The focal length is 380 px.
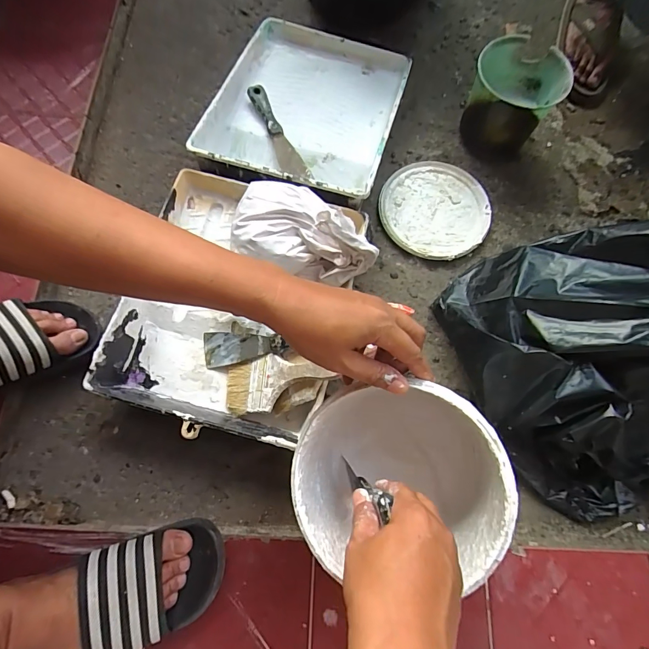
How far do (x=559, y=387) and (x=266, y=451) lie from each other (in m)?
0.373

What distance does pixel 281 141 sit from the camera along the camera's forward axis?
65.7cm

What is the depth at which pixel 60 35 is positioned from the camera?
2.416ft

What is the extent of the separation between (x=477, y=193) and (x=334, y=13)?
556 mm

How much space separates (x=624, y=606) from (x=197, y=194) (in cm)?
77.6

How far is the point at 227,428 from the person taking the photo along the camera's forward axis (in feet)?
1.542

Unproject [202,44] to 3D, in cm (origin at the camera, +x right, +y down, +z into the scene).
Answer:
(-24.7, -56.6, 77.7)

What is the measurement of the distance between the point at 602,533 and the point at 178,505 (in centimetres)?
55.8

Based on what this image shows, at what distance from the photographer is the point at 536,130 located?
27.27 inches

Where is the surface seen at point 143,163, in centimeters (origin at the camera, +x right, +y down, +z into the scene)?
(-32.1, -28.7, 68.3)

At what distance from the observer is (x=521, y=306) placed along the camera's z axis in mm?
471

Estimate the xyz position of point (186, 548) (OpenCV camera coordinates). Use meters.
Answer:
(-0.152, 0.247, 0.422)

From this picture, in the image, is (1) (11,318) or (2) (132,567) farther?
(1) (11,318)

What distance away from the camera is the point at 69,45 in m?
0.721

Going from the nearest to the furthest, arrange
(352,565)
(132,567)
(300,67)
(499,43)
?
(352,565) → (132,567) → (499,43) → (300,67)

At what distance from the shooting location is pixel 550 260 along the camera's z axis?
0.494 meters

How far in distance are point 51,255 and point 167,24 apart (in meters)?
0.872

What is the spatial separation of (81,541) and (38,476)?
0.393ft

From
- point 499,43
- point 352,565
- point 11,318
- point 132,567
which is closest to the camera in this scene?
point 352,565

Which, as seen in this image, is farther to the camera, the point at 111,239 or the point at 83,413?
the point at 83,413

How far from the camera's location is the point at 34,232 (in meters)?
0.262

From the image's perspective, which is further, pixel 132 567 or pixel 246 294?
pixel 132 567

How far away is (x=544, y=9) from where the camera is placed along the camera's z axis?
80.8 centimetres
